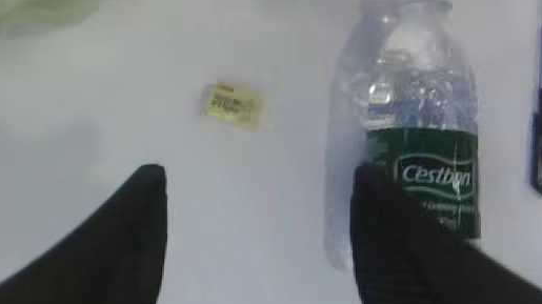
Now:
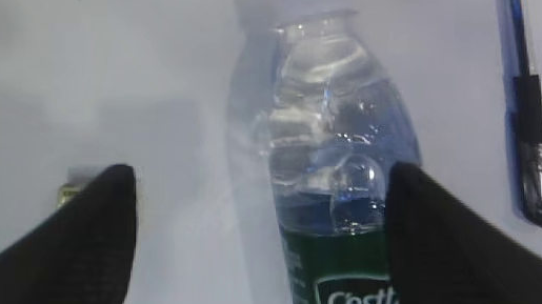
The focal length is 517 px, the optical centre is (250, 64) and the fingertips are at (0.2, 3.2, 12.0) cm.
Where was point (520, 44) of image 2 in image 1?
out of view
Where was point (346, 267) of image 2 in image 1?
[422, 149]
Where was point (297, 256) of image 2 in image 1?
[385, 144]
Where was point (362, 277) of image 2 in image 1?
[432, 156]
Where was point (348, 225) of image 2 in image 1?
[430, 123]
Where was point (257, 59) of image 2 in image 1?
[366, 36]
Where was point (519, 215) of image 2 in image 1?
[528, 186]
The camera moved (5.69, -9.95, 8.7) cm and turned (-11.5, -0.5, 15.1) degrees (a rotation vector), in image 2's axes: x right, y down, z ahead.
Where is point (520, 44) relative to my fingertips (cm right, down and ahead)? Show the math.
Match in image 1: out of view, so can't triangulate
Depth by eye: about 22.0 cm
Right of the camera = (x - centre x) * depth / focal length = (520 - 250) * 22.0 / 517 = 11.5 cm
Down from the camera = (y - centre y) * depth / focal length = (44 - 64) * 22.0 / 517 = -0.9 cm
From the fingertips = (right, down, depth) - fingertips = (11.5, -0.9, 22.0) - (0.2, 3.2, 12.0) = (11.3, -4.1, 10.0) cm
If I closed now, would that point be between the fingertips? no
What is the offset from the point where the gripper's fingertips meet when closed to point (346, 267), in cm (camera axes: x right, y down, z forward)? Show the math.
Match in image 1: (422, 149)
Lens distortion: small
With the camera's turn undone = (422, 149) rotated by (11.5, 0.5, -15.1) degrees = (429, -2)
Parallax in y = -2 - 267 = -269 px
Pixels from centre = -2 - 64 = -66 px
Depth = (focal length * move down - pixels from centre * move ahead) / parallax = (517 * (-9.95) - (-66) * 8.7) / (-269) = (-5144.15 - (-574.2)) / (-269) = -4569.95 / (-269) = 17.0 cm
Right of the camera = (x - centre x) * depth / focal length = (346 - 250) * 17.0 / 517 = 3.2 cm
Down from the camera = (y - centre y) * depth / focal length = (267 - 64) * 17.0 / 517 = 6.7 cm
From the fingertips = (right, down, depth) - fingertips = (3.2, 6.7, 17.0) - (0.2, 3.2, 12.0) = (3.0, 3.5, 5.0) cm
If I closed now, would that point be between the fingertips? no
